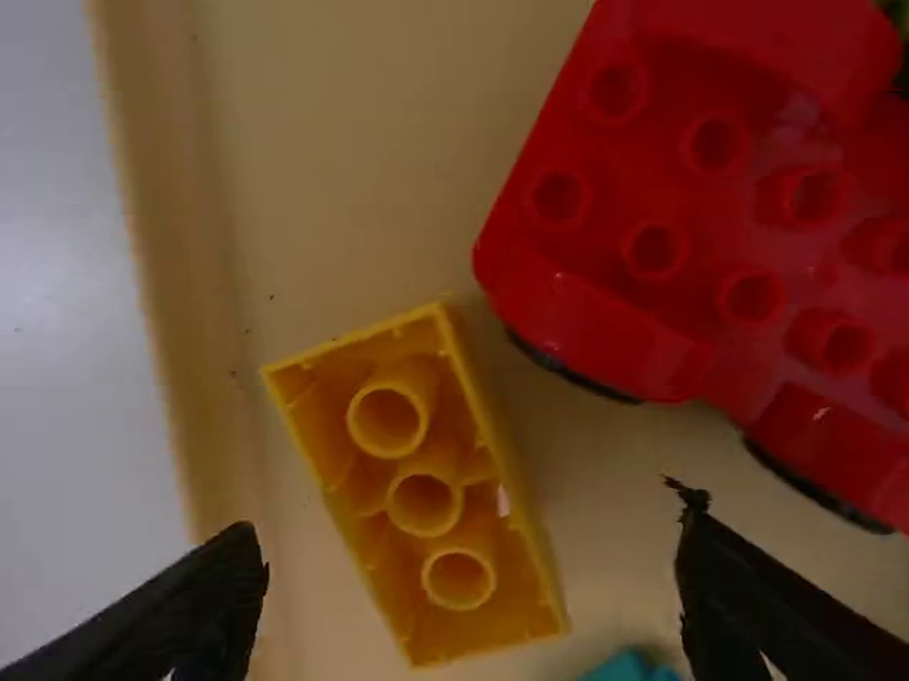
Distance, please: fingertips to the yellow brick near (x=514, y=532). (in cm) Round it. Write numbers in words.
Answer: one centimetre
